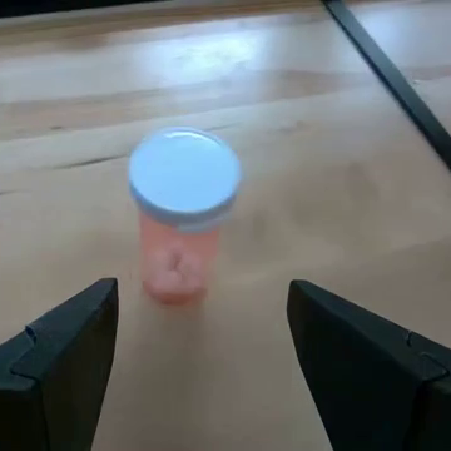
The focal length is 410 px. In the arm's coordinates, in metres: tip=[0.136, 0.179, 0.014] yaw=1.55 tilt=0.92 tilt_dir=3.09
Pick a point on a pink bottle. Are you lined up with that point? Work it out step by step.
Pink bottle: pixel (178, 226)
Going straight down, the gripper lands at: (202, 334)
Offset right in the image ~ -0.010 m
Offset up in the image ~ 0.007 m
Image right, in the arm's axes = (cos(yaw), sin(yaw)) = (cos(1.55), sin(1.55)) = (0.021, 1.000)
Image up, in the arm's axes = (-sin(yaw), cos(yaw)) = (-1.000, 0.021)
Move = offset right * image right + offset up * image up = -0.010 * (0.021, 1.000) + 0.007 * (-1.000, 0.021) = (-0.007, -0.010) m
New position = tip + move = (0.136, 0.179) + (-0.007, -0.010) = (0.129, 0.169) m
Length of the move = sqrt((-0.007)**2 + (-0.010)**2) = 0.012 m
Lined up (within 0.02 m)? 0.012 < 0.02, so yes
